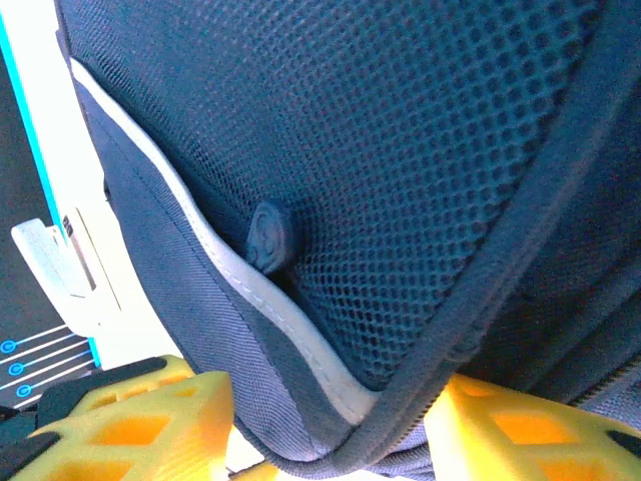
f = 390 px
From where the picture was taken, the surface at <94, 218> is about 43.9 cm away.
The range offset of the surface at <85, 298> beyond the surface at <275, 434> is 34.4 cm.
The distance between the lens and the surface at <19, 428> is 12.5 cm.
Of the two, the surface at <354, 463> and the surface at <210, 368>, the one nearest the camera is the surface at <354, 463>.
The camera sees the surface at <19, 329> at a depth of 56.6 cm.
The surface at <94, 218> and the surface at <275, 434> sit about 42.6 cm from each other.
